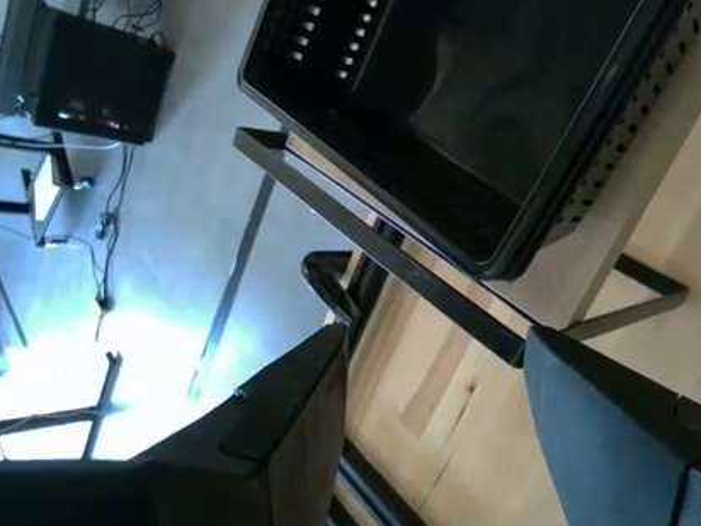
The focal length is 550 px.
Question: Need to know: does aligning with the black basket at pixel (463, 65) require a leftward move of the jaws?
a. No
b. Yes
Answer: a

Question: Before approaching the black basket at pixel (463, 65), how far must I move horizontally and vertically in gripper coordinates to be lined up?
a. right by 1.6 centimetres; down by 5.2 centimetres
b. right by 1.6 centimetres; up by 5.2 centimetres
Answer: b

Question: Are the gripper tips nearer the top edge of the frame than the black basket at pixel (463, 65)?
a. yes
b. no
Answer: b

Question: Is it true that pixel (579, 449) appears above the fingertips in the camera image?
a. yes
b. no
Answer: b

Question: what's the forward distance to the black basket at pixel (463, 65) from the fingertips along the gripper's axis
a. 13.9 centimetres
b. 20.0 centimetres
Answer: a

